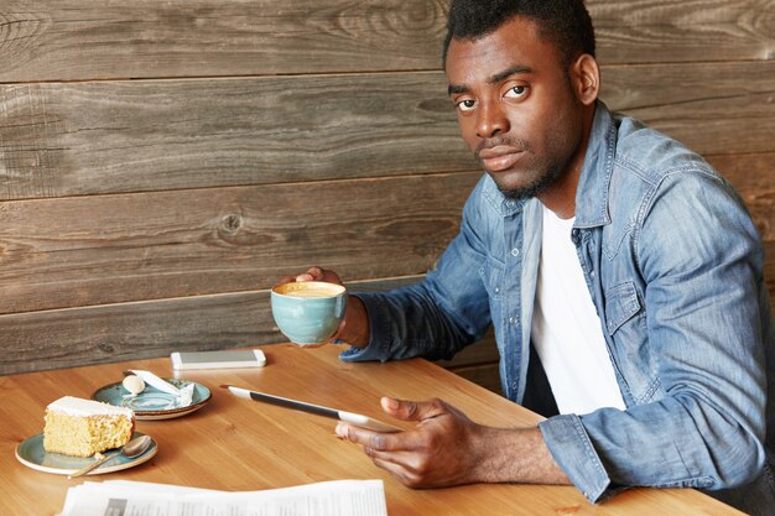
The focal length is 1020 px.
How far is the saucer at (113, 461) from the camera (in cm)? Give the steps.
Edges: (15, 449), (153, 457)
Physical size ≈ 16.5 cm
Size in pixels = √((153 - 15)² + (457 - 449)²) = 138 px
Distance from the camera = focal length · physical size / size in pixels = 1020 · 16.5 / 138 = 122.0 cm
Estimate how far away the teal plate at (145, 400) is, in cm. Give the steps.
Edges: (91, 398), (211, 393)
Physical size ≈ 16.9 cm
Size in pixels = √((211 - 91)² + (398 - 393)²) = 120 px
Distance from the camera = focal length · physical size / size in pixels = 1020 · 16.9 / 120 = 143.7 cm
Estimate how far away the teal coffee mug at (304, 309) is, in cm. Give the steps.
Edges: (270, 304), (346, 304)
Physical size ≈ 10.6 cm
Size in pixels = 346 - 270 = 76 px
Distance from the camera = focal length · physical size / size in pixels = 1020 · 10.6 / 76 = 142.3 cm
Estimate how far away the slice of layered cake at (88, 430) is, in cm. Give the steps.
Edges: (43, 417), (133, 434)
Physical size ≈ 11.0 cm
Size in pixels = √((133 - 43)² + (434 - 417)²) = 92 px
Distance from the camera = focal length · physical size / size in pixels = 1020 · 11.0 / 92 = 122.0 cm
